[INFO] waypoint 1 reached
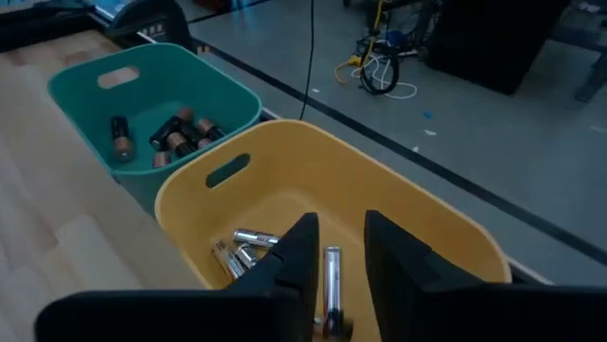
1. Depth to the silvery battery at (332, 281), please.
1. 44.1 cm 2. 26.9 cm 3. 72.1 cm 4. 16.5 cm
4
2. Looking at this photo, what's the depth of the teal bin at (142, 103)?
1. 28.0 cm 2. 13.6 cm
1
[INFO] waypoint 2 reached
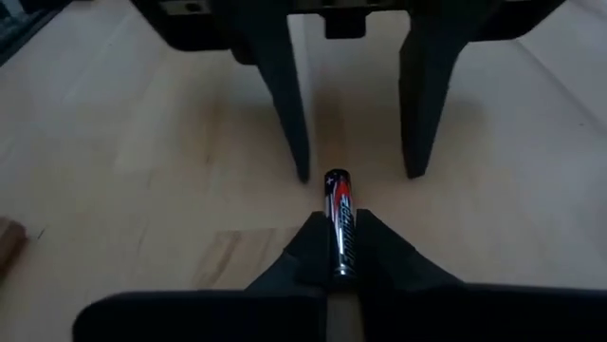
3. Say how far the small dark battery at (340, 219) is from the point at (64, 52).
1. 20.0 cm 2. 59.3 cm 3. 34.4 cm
1
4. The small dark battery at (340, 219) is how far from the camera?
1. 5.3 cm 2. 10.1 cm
2
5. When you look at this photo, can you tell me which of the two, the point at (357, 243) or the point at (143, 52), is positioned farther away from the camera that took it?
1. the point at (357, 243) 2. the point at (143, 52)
2
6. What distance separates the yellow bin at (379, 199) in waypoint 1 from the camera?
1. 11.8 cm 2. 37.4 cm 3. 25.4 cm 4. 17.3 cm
4
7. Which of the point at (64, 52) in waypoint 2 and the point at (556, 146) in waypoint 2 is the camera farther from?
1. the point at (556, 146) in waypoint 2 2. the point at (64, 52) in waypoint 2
2
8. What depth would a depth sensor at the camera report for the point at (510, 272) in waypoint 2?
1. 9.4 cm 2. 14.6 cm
1
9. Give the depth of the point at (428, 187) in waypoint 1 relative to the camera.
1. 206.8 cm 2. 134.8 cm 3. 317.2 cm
2
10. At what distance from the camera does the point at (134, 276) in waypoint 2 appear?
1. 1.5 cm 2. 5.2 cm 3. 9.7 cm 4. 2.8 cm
3
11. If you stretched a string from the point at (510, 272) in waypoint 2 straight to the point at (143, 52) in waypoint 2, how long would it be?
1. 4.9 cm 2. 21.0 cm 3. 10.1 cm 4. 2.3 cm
2
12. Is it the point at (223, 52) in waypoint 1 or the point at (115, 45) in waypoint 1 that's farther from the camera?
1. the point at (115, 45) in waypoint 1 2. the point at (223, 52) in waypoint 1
2
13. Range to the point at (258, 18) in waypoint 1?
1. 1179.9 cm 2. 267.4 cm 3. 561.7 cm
2
